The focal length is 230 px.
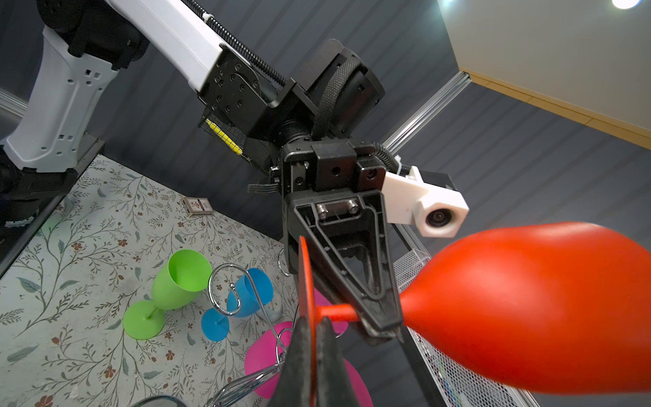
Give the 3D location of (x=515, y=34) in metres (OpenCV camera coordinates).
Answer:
(0.456, -0.382, 0.575)

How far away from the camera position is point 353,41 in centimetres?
68.0

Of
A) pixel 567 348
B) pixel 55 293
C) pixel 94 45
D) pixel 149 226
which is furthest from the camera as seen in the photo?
pixel 149 226

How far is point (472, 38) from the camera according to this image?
69.4 cm

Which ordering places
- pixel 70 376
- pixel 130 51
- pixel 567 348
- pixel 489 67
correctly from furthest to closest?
pixel 489 67, pixel 70 376, pixel 130 51, pixel 567 348

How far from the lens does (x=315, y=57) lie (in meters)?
0.212

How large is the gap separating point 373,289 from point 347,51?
0.597ft

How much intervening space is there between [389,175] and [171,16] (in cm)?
26.5

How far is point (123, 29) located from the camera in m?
0.290

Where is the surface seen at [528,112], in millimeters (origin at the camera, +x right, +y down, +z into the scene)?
(575, -243, 687)

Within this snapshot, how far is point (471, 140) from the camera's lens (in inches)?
29.97

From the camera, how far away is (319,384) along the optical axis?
0.065m

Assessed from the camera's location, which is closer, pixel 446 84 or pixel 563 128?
pixel 563 128

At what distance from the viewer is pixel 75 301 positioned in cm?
39.2

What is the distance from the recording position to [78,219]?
0.470 meters

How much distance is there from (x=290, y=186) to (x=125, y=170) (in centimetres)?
72.5

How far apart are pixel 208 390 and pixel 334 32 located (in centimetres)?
86.8

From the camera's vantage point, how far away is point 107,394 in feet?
1.180

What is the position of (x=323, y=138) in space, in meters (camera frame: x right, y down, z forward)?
(-0.002, -0.056, 0.214)

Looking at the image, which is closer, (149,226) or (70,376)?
(70,376)

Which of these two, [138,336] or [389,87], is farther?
[389,87]

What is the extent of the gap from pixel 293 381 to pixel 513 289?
0.100 meters

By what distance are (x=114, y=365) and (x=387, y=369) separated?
23.84 inches
